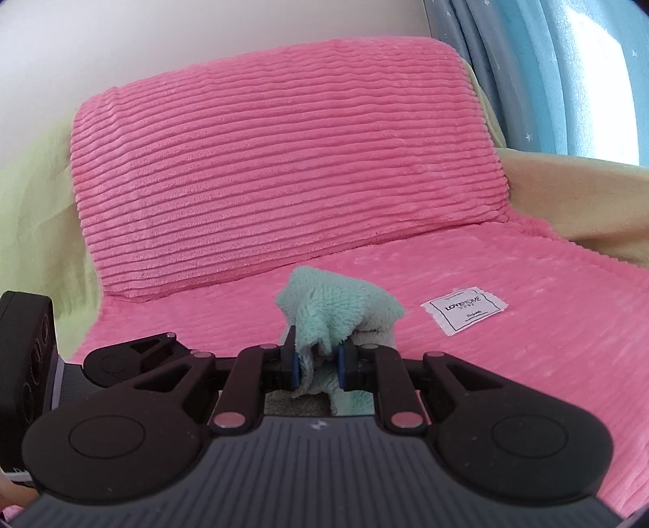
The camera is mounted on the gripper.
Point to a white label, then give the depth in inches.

<465, 311>, 12.6 inches

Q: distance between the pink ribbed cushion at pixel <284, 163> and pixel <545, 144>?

23.0 inches

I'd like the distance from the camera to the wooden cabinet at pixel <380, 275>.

no wooden cabinet in view

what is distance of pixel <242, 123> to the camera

18.9 inches

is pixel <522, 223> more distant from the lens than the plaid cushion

can't see any plaid cushion

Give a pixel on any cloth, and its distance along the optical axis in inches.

<337, 305>, 4.5 inches

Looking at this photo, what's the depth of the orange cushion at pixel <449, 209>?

no orange cushion in view

